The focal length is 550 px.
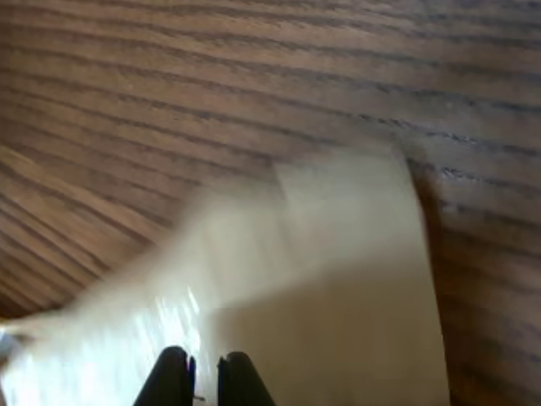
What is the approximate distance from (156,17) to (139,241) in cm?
6.5

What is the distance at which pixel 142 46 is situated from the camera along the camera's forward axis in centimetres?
15.3

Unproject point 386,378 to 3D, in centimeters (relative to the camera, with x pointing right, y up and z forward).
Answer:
(2.8, -4.2, 13.8)

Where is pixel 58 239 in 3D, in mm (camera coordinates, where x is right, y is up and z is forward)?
(-69, -12, 174)

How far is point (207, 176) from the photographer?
0.495 ft

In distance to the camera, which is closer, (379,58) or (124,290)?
(379,58)

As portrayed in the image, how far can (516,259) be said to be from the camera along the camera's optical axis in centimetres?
12.5

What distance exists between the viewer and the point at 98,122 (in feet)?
0.53

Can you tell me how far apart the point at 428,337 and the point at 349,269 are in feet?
0.08

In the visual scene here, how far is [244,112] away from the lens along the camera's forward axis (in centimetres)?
14.4

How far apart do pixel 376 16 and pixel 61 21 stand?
96 mm

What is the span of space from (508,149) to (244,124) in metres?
0.06

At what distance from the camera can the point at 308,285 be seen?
0.14 m

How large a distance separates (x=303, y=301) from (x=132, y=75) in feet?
0.26

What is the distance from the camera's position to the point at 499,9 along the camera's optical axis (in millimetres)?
120

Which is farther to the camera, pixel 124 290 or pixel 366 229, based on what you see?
pixel 124 290

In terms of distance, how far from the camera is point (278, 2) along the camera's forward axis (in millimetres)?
137

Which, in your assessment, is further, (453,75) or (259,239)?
(259,239)

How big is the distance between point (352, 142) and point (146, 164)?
0.199ft

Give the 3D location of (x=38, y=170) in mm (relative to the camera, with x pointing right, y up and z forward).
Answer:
(-76, 11, 173)

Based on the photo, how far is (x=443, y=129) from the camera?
5.01 inches
